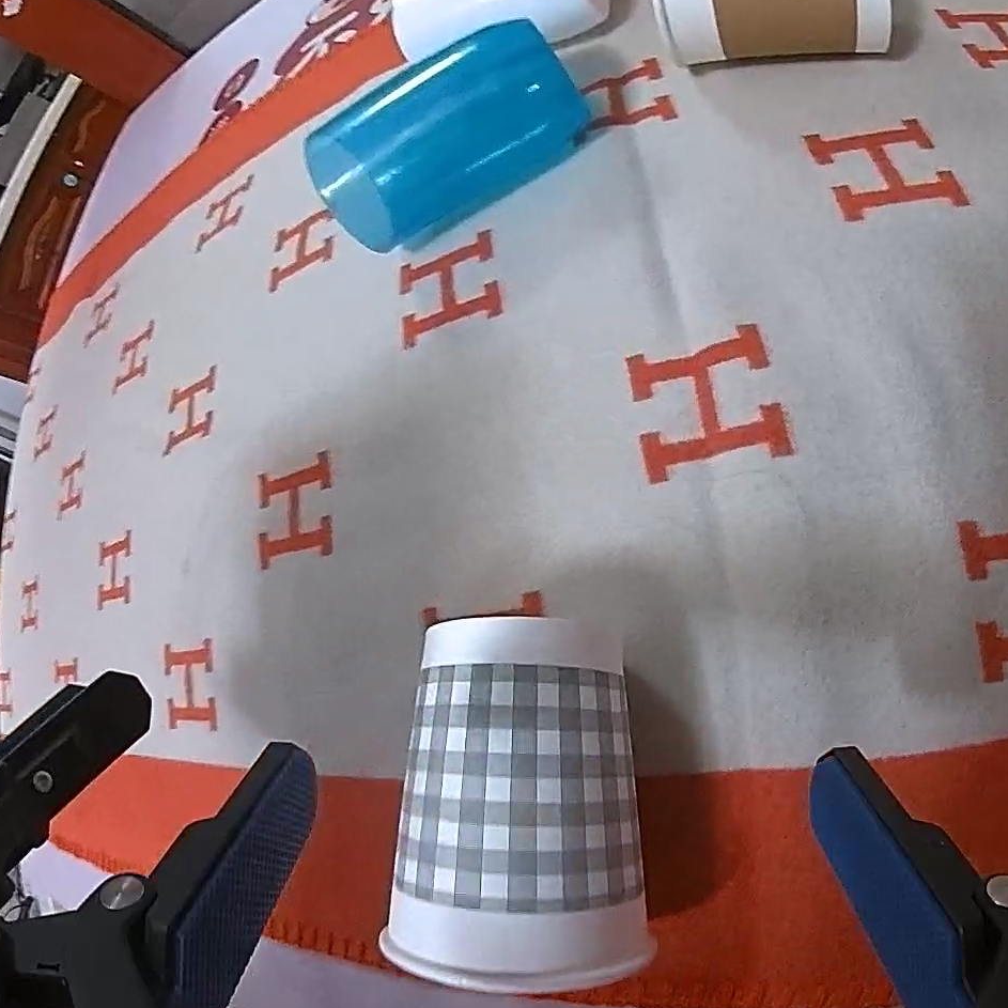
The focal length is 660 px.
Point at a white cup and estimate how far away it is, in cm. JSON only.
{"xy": [520, 830], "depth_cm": 13.8}
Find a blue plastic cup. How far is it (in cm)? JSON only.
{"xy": [471, 121], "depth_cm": 20.1}
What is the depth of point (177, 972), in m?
0.06
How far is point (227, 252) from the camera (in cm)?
33.3
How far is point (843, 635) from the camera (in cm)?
17.2
